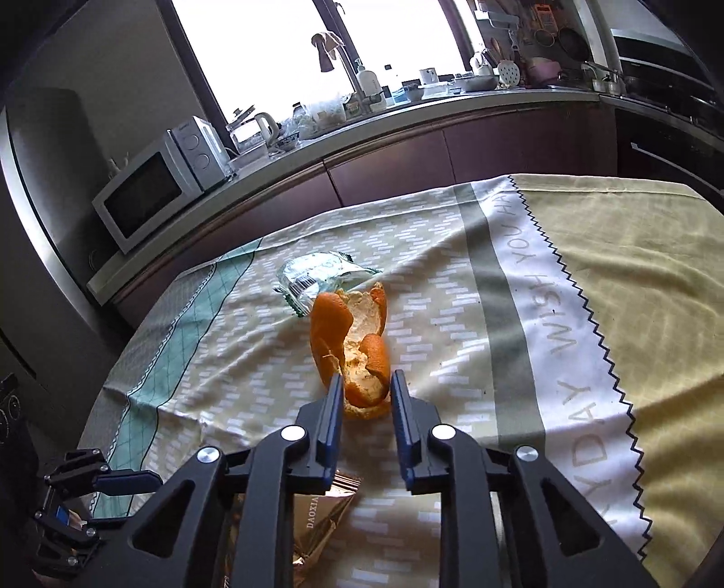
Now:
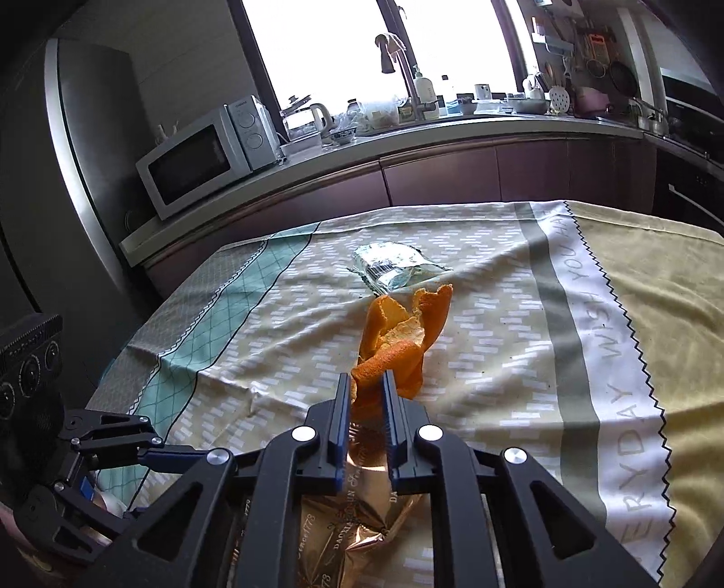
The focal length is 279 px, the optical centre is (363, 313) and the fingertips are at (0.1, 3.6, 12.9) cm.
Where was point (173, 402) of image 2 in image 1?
[142, 438]
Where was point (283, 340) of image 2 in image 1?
[224, 368]
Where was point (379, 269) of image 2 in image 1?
[299, 286]
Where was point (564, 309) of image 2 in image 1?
[506, 298]
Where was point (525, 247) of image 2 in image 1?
[460, 234]
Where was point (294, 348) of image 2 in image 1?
[234, 375]
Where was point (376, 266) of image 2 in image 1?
[297, 282]
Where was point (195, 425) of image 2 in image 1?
[160, 458]
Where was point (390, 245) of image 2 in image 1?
[316, 256]
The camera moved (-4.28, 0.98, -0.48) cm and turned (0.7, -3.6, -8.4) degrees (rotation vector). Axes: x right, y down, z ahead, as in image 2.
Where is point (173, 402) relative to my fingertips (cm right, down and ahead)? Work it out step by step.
Same point in image 1: (142, 438)
Lens distortion: too large to triangulate
Estimated depth ≈ 20.1 cm
Right of the camera ≈ -17.4 cm
Down from the camera ≈ 8.1 cm
From the fingertips = (right, down, depth) - fingertips = (-17.4, 8.1, 20.1) - (0.1, 3.6, 12.9) = (-17.5, 4.5, 7.2) cm
Between the fingers? no
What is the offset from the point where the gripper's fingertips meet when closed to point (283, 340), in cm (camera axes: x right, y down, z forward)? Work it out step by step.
Same point in image 1: (224, 368)
Lens distortion: too large to triangulate
Estimated depth ≈ 22.5 cm
Right of the camera ≈ -6.7 cm
Down from the camera ≈ 2.3 cm
From the fingertips = (right, down, depth) - fingertips = (-6.7, 2.3, 22.5) - (0.1, 3.6, 12.9) = (-6.8, -1.3, 9.6) cm
Between the fingers? no
